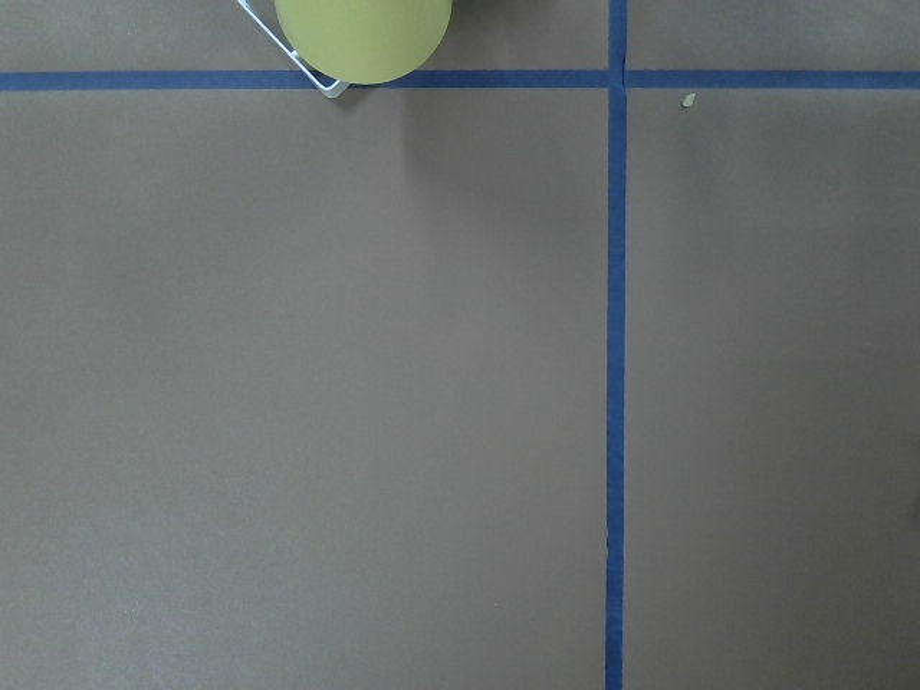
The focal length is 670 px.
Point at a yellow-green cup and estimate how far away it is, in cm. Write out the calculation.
Position in the image: (360, 42)
Edges: (291, 41), (440, 41)
Apparent size = 440 - 291 = 149 px
Physical size ≈ 6.2 cm
Depth = focal length * physical size / apparent size = 670 * 6.2 / 149 = 27.9 cm
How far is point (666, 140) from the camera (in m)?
0.370
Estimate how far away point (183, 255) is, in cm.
37.1
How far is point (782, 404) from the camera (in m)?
0.379
